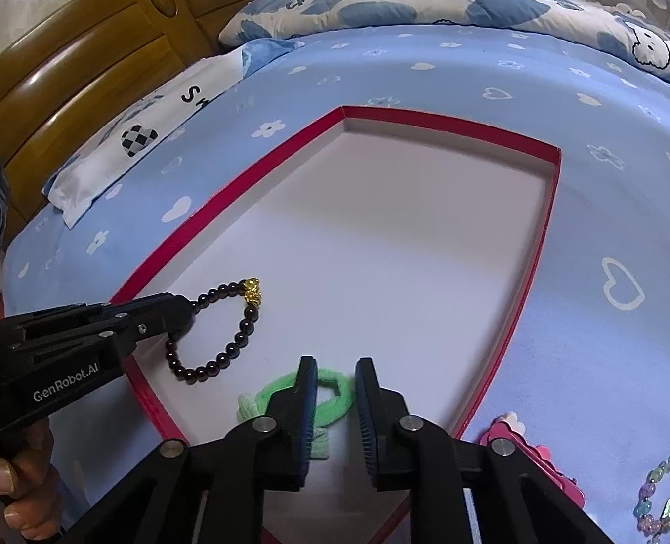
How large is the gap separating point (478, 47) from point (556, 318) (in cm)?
54.0

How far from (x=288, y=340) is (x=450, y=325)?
82 mm

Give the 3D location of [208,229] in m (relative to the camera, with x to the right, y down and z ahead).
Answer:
(-0.097, -0.033, 0.219)

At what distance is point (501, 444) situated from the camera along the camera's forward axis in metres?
0.063

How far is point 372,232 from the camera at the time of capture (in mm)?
189

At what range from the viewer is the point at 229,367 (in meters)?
0.151

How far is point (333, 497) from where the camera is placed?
0.100 m

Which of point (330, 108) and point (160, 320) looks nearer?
point (160, 320)

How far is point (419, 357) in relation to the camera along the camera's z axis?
13.3 cm

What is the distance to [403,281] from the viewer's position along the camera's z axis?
16.1 cm

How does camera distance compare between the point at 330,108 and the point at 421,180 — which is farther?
the point at 330,108

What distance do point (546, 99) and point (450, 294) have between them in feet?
1.017

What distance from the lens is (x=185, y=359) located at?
160 millimetres

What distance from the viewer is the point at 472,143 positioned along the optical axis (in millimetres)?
214

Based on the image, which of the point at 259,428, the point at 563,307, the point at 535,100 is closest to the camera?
the point at 259,428

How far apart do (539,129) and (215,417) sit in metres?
0.345

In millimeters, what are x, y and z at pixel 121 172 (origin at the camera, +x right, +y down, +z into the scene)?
(-387, -187, 434)
